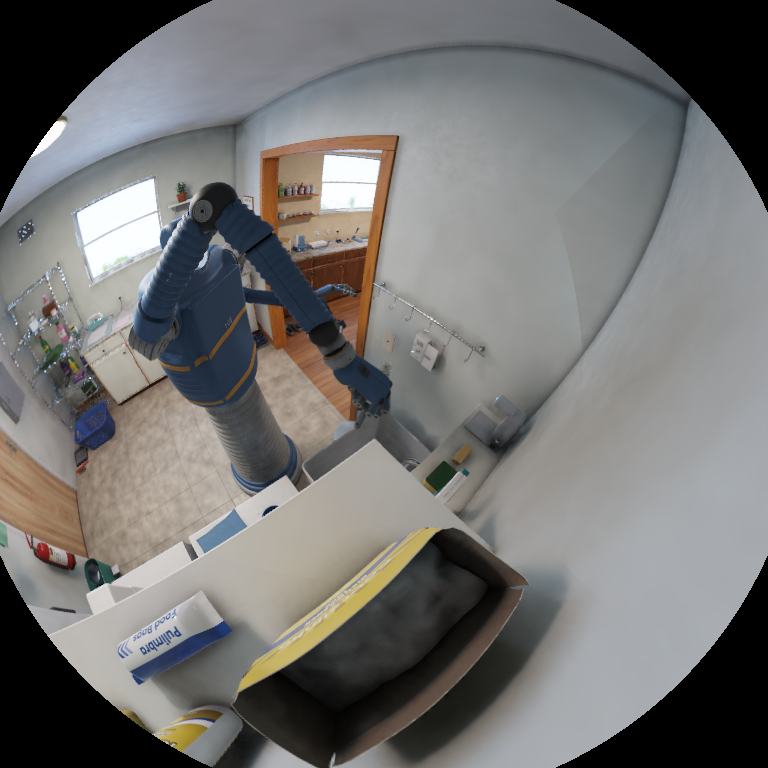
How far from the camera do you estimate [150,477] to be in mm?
1501

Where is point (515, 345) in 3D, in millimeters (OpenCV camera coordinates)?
(454, -133, 787)

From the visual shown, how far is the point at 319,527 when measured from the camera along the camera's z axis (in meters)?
0.242

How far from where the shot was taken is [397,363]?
4.301ft

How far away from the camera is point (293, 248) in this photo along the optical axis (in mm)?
2851

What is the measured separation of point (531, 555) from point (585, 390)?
1.194 ft

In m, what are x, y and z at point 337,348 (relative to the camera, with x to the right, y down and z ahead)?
(-0.119, -0.091, 0.636)

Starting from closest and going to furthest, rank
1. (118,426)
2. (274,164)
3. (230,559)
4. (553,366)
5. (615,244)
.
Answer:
(230,559), (615,244), (553,366), (274,164), (118,426)

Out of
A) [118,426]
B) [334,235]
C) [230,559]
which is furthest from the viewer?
[334,235]

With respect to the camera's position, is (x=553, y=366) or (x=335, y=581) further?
(x=553, y=366)

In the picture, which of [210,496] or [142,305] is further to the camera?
[210,496]

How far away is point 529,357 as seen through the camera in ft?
2.510

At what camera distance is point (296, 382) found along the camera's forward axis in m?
2.533

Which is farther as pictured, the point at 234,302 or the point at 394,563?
the point at 234,302

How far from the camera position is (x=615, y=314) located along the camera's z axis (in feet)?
1.436

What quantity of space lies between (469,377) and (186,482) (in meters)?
2.307

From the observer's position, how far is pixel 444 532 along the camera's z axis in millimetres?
120

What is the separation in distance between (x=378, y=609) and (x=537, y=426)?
67.0 centimetres

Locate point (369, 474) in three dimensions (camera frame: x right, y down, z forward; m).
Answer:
(-0.018, 0.110, 0.296)

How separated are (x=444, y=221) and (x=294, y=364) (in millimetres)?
2320

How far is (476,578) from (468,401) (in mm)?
994

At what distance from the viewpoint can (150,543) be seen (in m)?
1.137

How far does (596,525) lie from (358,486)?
9.80 inches
